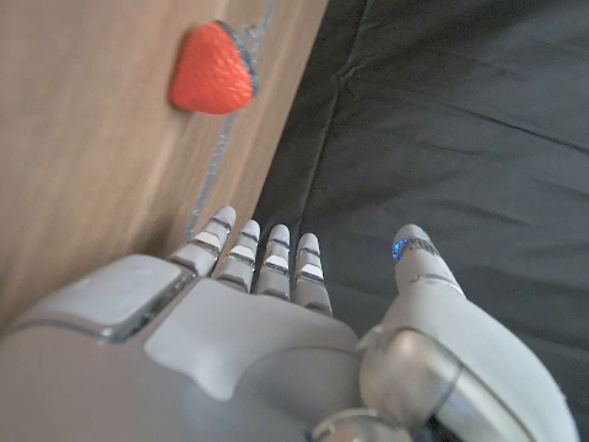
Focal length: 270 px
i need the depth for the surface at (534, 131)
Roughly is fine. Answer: 55 cm.
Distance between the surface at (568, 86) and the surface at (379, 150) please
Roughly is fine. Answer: Straight line: 42 cm.
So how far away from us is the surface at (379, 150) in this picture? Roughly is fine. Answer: Estimated at 54 cm.
